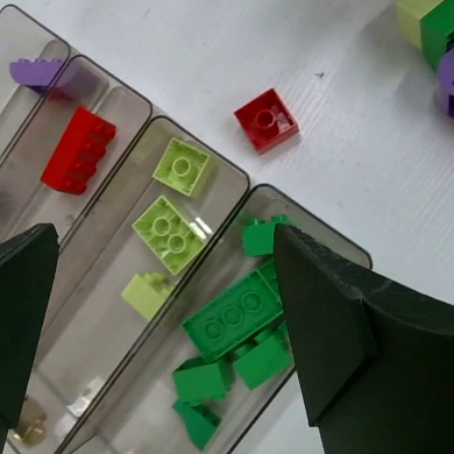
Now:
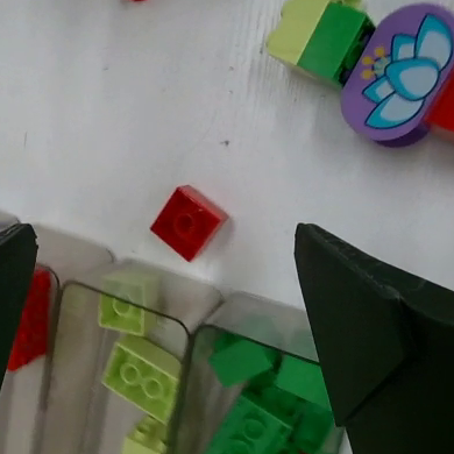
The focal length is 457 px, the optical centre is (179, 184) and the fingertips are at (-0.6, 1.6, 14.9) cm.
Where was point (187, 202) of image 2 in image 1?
[275, 103]
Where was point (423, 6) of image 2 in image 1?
out of view
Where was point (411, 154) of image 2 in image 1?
out of view
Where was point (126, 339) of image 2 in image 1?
[171, 196]
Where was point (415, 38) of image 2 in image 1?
out of view
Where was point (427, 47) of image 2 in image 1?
out of view
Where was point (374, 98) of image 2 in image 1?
out of view
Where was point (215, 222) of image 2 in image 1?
[287, 132]
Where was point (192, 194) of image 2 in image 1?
[280, 99]
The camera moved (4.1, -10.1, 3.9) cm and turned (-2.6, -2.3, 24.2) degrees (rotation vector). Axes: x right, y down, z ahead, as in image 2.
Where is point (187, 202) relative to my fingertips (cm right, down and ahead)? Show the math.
Match in image 1: (275, 103)
Lens distortion: small
Without the rotation = (275, 103) rotated by (2.6, 2.3, -24.2) degrees = (248, 44)
Disparity in y = 44 - 202 = -158 px
Pixels from centre = 44 - 184 = -140 px
Depth = (focal length · move down - pixels from centre · move ahead) / disparity = (457 · (-10.1) - (-140) · 3.9) / (-158) = (-4615.7 - (-546)) / (-158) = -4069.7 / (-158) = 25.8 cm
Right of the camera = (x - centre x) · depth / focal length = (187 - 179) · 25.8 / 457 = 0.5 cm
Down from the camera = (y - centre y) · depth / focal length = (202 - 184) · 25.8 / 457 = 1.0 cm
From the fingertips = (right, down, depth) - fingertips = (0.5, 1.0, 25.8) - (-0.6, 1.6, 14.9) = (1.1, -0.6, 10.9) cm
Between the fingers? no
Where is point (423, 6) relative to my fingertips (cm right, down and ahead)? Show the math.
Match in image 1: out of view, so can't triangulate
Depth by eye ≈ 19.7 cm
Right of the camera ≈ 10.7 cm
Down from the camera ≈ -7.8 cm
From the fingertips = (right, down, depth) - fingertips = (10.7, -7.8, 19.7) - (-0.6, 1.6, 14.9) = (11.3, -9.4, 4.8) cm
Between the fingers? no
